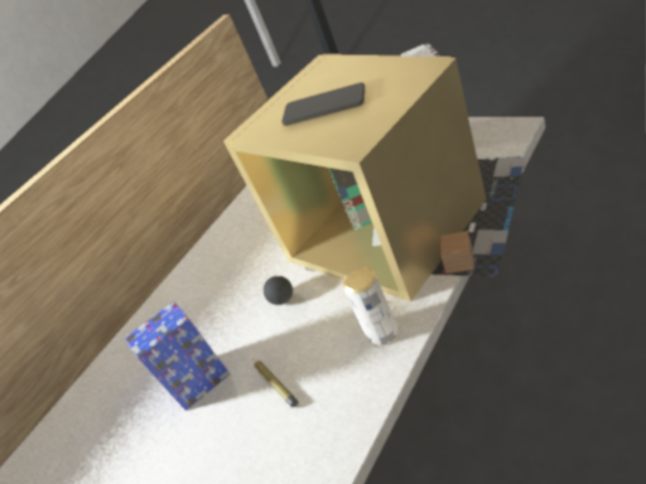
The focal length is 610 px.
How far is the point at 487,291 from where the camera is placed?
72.27 inches

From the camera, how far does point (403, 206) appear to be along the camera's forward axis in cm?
95.1

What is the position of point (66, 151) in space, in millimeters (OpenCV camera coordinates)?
(-526, -185, 1253)

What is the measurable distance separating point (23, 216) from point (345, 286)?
0.683 metres

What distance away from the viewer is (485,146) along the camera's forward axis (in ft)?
4.192

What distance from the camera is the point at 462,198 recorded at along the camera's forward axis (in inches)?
42.76

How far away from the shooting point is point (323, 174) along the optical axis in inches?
47.97

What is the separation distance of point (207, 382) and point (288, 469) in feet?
0.755

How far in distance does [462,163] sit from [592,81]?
1.702 meters

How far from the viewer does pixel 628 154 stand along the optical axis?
2064 millimetres

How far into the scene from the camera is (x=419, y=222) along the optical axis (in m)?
0.997

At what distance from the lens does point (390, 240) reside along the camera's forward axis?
94.5cm

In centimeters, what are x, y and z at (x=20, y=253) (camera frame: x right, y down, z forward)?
(-59.1, 2.3, 119.2)

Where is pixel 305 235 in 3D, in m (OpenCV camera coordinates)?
(-0.034, -0.014, 1.217)

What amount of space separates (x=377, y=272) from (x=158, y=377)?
16.24 inches

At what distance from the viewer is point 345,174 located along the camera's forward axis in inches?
43.82
